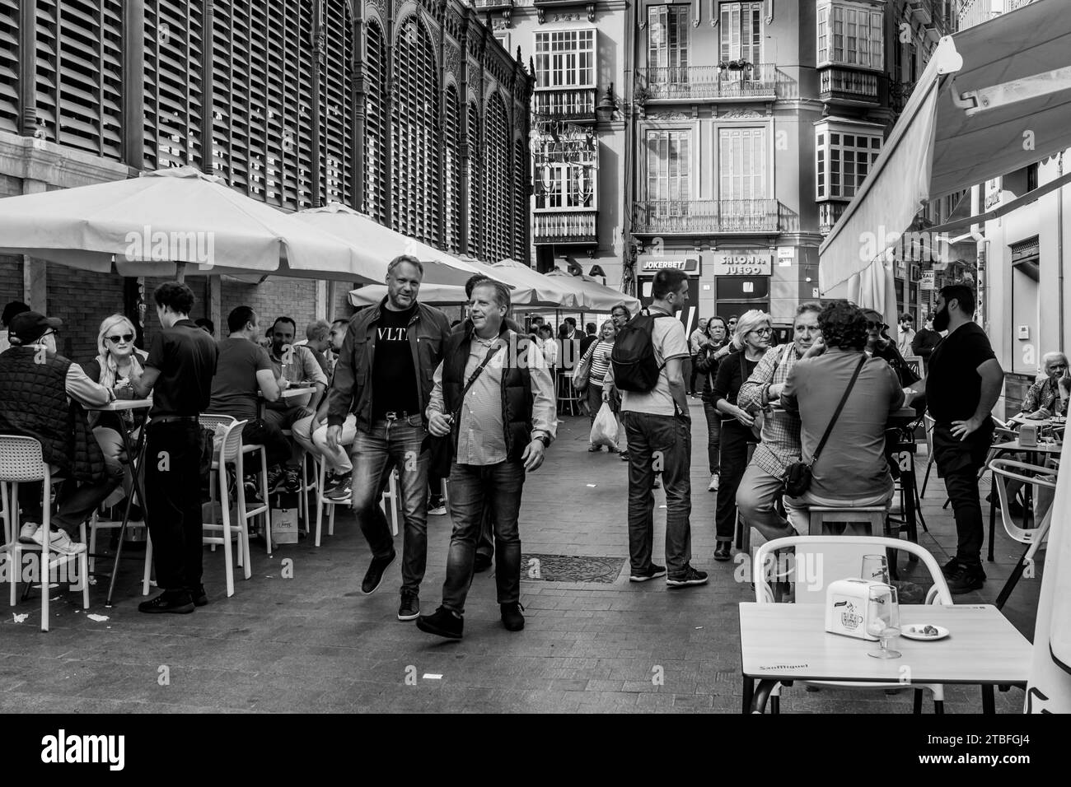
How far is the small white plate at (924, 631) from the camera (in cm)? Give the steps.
Opposite edges: (900, 631), (949, 634)
Physical span ~ 14.5 cm
Span in the image = sqrt((949 - 900)**2 + (634 - 631)**2) = 49 px
Focal length ~ 1070 px
Depth = focal length * physical span / span in the image = 1070 * 14.5 / 49 = 316.6 cm
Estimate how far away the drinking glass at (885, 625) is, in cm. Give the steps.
Opposite edges: (883, 583), (883, 658)
Physical span ~ 21.7 cm
Span in the image = 658 - 583 = 75 px
Depth = focal length * physical span / span in the image = 1070 * 21.7 / 75 = 309.6 cm
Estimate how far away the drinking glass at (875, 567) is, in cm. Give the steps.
Opposite edges: (861, 569), (889, 569)
Physical span ~ 9.6 cm
Span in the image = 889 - 861 = 28 px
Depth = focal length * physical span / span in the image = 1070 * 9.6 / 28 = 366.9 cm
